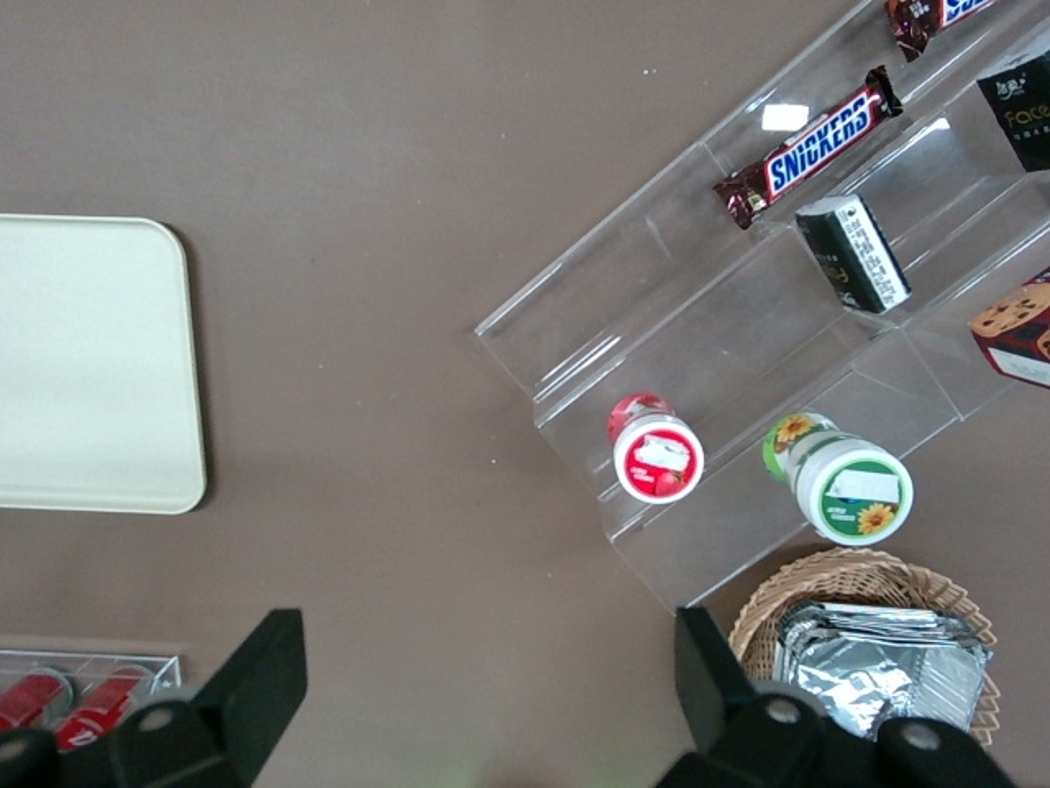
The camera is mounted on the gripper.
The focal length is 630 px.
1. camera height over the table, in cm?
Roughly 54.5 cm.
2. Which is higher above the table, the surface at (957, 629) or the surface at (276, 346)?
The surface at (957, 629).
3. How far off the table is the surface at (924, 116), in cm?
Roughly 1.7 cm.
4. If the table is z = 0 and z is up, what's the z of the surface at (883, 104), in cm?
Roughly 5.0 cm.
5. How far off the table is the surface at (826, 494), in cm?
Roughly 23.5 cm.
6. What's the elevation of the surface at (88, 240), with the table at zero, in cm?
Roughly 0.0 cm.
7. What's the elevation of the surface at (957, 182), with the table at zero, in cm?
Roughly 1.6 cm.
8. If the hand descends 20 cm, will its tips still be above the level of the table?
Yes.
